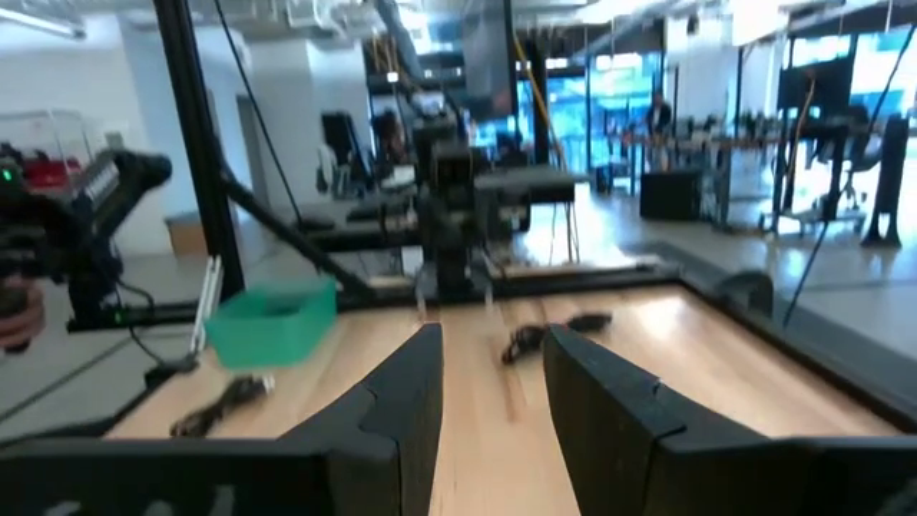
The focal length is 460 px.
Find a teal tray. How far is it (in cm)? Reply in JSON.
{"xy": [272, 321], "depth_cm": 56.2}
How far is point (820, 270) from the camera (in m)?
3.215
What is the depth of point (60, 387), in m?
2.350
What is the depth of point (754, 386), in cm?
46.0
